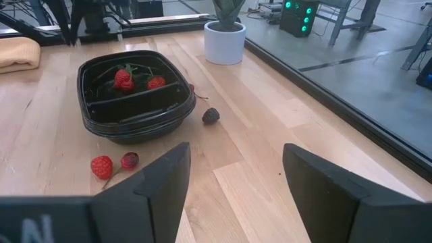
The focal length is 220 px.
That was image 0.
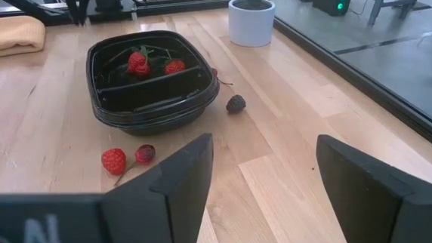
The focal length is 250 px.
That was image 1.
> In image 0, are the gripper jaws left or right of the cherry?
right
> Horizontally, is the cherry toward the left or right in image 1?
left
